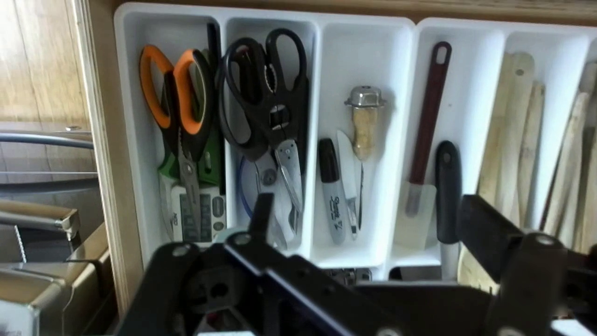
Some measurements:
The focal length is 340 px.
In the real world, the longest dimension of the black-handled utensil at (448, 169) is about 12 cm.
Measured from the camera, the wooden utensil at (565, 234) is 41 cm away.
